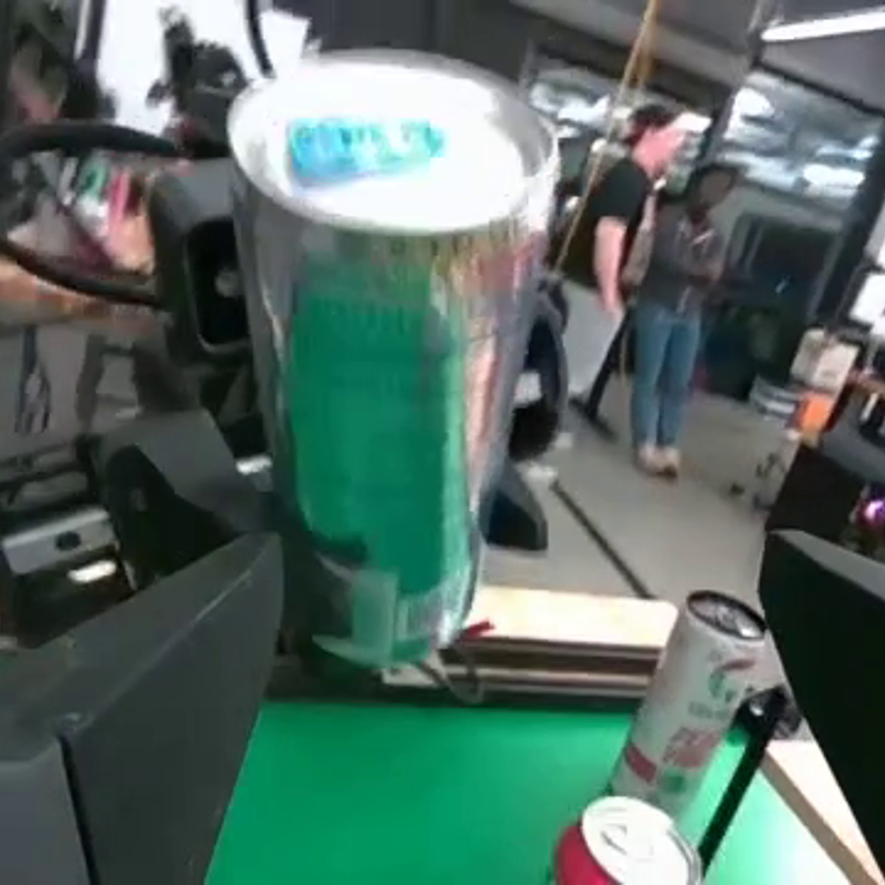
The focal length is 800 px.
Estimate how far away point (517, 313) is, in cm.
13.9
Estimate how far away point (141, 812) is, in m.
0.068
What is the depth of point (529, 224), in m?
0.127
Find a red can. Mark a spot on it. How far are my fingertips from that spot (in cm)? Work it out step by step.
Where the fingertips would meet: at (542, 570), depth ≈ 10.9 cm
Red can: at (625, 846), depth ≈ 34.3 cm
Ahead = object depth - fingertip depth = 34.3 - 10.9 = 23.4 cm
Right of the fingertips ≈ 5.9 cm
Down from the fingertips ≈ 16.0 cm
Straight-line distance = √(ahead² + right² + down²) = √(23.4² + 5.9² + 16.0²) = 29.0 cm
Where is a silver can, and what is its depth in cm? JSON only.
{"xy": [397, 148], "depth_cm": 13.0}
